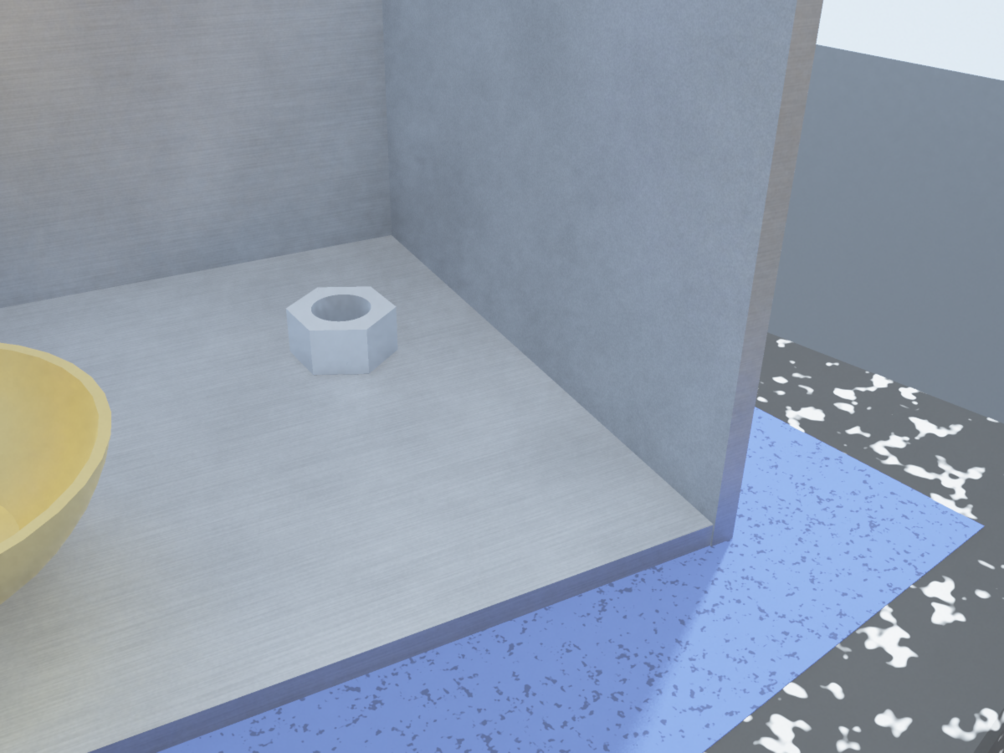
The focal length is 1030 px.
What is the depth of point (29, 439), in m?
0.280
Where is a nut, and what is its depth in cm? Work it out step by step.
Position in the image: (342, 338)
Edges: (288, 330), (396, 330)
Size in pixels = 396 - 288 = 108 px
True size ≈ 3.6 cm
Depth = focal length * true size / size in pixels = 1030 * 3.6 / 108 = 34.3 cm
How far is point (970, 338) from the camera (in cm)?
235.6
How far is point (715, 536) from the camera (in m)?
0.282
